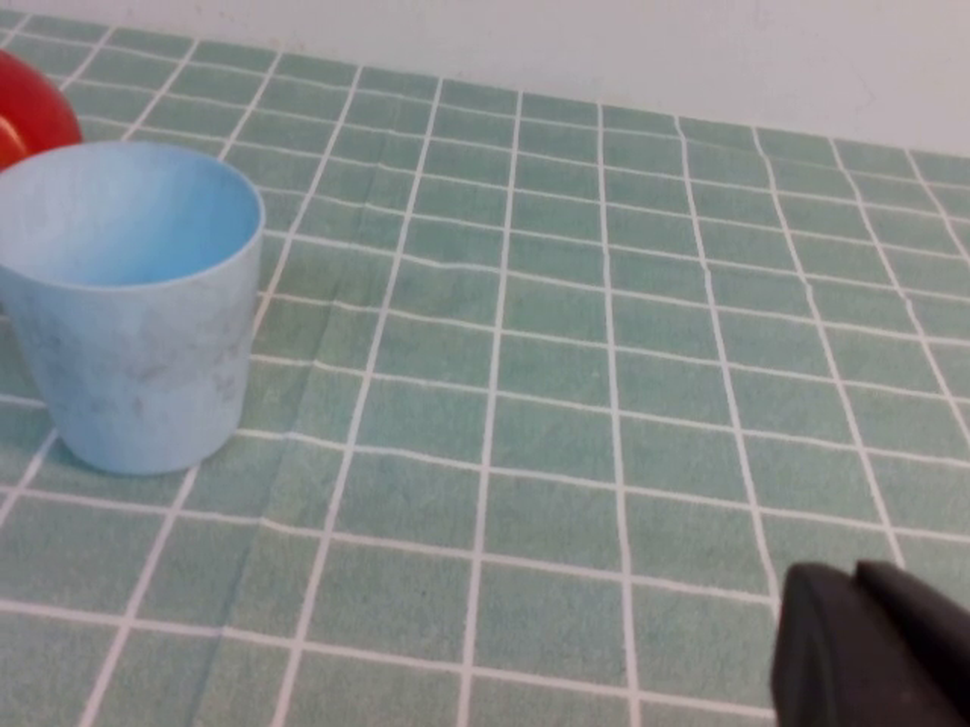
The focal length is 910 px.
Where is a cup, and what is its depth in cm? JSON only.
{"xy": [134, 303], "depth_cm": 24.2}
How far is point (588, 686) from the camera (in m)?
0.266
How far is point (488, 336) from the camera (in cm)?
37.9
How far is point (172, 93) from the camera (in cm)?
49.7
